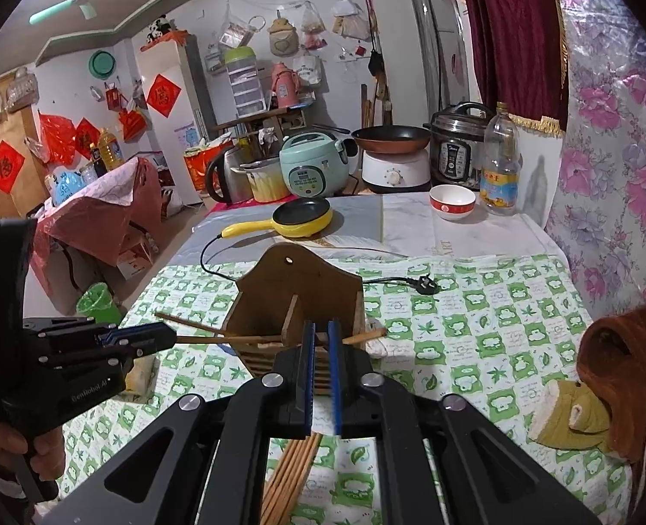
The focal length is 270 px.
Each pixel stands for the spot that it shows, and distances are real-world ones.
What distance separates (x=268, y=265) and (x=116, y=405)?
40.6 cm

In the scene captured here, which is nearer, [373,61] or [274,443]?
[274,443]

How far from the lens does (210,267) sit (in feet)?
1.99

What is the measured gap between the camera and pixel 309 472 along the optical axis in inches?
9.32

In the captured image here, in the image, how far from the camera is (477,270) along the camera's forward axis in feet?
1.43

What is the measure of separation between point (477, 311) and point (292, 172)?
2.102ft

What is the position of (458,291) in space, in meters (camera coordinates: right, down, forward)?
(0.229, 0.050, 0.408)

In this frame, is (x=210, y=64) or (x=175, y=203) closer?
(x=210, y=64)

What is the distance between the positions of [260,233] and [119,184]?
4.319ft

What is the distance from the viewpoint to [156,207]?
1737 millimetres

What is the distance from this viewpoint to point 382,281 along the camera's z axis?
46.1cm

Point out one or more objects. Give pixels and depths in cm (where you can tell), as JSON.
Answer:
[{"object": "chopstick", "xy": [218, 340]}, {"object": "wooden utensil holder", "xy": [293, 306], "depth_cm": 27.4}]

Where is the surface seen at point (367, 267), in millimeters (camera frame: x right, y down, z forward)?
(85, 10, 507)

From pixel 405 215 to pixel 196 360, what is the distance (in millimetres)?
572

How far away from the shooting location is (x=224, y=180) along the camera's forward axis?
95.1 cm

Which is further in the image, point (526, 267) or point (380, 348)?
point (526, 267)

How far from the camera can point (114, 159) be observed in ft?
4.15

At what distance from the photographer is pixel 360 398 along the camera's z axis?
0.08 m
